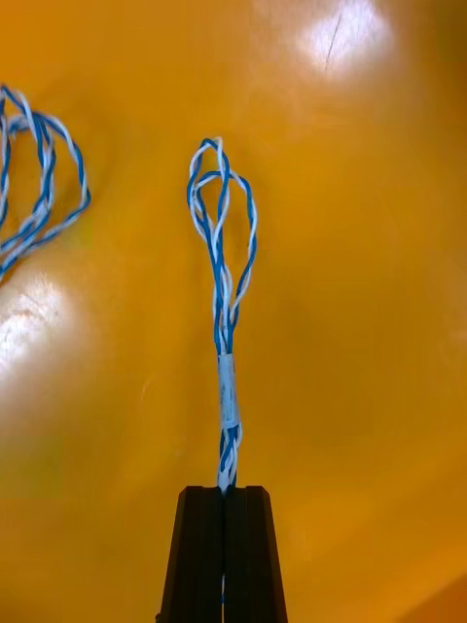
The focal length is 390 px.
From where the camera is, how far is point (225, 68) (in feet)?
0.352

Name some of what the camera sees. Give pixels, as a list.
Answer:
- twisted cable [225,292]

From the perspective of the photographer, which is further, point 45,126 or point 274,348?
point 274,348

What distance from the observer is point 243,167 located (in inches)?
4.47

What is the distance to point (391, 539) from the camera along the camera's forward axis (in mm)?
147

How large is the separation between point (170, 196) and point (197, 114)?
0.024m

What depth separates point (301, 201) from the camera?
116mm

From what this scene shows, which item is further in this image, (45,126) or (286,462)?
(286,462)

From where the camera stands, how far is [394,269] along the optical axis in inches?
4.81

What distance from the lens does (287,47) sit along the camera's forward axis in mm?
106

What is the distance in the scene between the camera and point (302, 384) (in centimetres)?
13.0

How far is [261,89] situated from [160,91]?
0.094ft

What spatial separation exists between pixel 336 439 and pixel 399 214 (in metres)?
0.079

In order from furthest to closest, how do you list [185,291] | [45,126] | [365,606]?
[365,606] → [185,291] → [45,126]

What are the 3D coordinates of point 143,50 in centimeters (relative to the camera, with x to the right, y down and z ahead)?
(-2.3, -7.3, 10.5)

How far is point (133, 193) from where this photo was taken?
0.114 metres

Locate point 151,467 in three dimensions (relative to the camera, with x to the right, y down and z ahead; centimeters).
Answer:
(-2.6, 5.5, 13.6)
